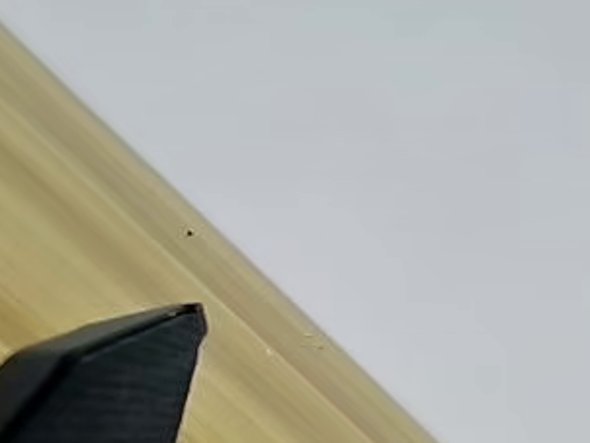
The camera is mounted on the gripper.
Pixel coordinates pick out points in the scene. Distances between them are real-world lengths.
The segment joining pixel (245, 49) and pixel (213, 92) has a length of 1.6 in.
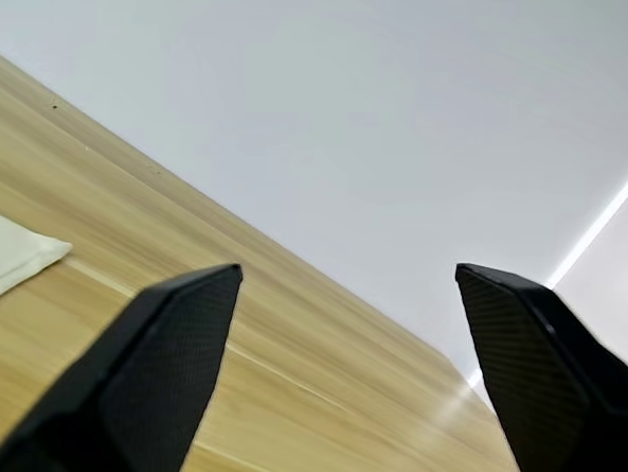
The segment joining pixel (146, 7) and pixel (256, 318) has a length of 21.6 in.
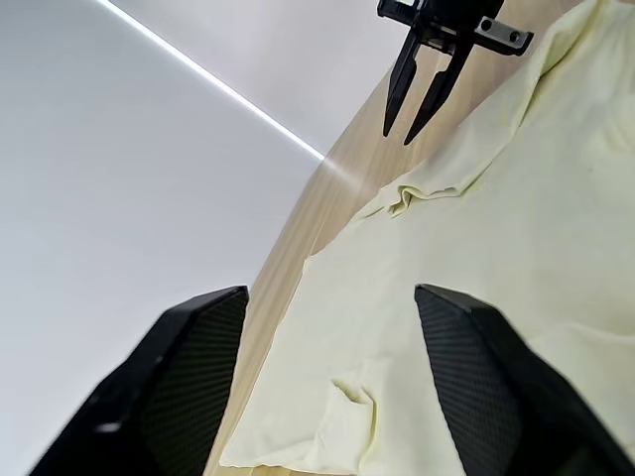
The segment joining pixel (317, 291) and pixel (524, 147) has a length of 11.2 in.
